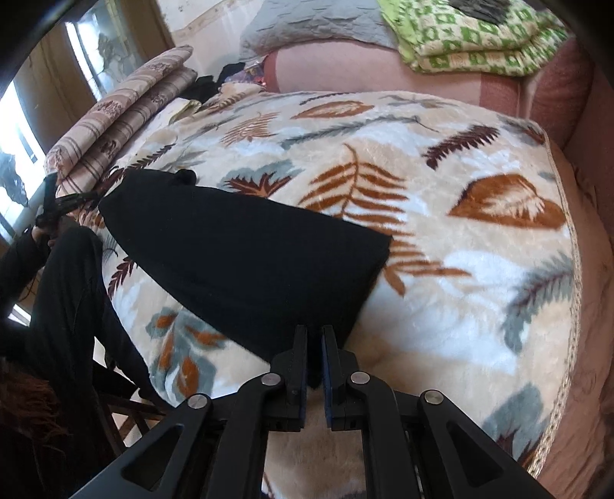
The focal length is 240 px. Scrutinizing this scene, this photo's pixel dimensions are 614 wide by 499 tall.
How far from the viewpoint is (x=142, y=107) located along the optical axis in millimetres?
534

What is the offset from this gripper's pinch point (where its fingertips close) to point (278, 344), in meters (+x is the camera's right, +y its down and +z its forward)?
(-0.020, 0.010, 0.018)

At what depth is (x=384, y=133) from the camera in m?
0.25

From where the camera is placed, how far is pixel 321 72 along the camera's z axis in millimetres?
519

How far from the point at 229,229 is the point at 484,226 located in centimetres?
23.9

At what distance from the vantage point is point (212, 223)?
0.22 metres

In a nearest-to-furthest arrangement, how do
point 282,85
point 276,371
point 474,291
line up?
point 276,371
point 474,291
point 282,85

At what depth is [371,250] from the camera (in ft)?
0.55

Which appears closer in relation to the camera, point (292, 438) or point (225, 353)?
point (292, 438)

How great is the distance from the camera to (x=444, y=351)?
0.12 meters

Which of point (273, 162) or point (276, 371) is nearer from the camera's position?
point (276, 371)

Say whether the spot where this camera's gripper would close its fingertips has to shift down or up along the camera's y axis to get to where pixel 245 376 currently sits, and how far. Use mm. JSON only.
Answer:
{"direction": "down", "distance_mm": 35}

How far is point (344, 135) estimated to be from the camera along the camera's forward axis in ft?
1.03

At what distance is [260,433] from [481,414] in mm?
129

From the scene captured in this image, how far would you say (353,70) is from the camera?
0.47m

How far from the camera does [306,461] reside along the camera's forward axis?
11.0 cm

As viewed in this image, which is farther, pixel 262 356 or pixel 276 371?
pixel 262 356

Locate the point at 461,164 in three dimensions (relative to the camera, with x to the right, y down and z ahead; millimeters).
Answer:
(193, -137, 232)

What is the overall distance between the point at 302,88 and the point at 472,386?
0.82 meters

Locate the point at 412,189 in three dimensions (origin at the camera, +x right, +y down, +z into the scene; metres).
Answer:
(0.106, -0.084, 0.217)

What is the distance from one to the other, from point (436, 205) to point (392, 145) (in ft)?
0.31

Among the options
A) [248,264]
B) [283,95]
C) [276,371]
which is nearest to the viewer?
[276,371]

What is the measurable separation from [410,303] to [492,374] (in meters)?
0.08

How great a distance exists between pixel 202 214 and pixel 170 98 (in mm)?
847

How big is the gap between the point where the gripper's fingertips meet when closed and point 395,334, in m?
0.05

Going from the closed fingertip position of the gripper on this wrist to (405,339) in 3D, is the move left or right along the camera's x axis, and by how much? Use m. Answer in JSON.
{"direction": "right", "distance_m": 0.059}

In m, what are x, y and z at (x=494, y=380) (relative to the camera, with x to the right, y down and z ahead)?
(0.115, 0.068, 0.102)
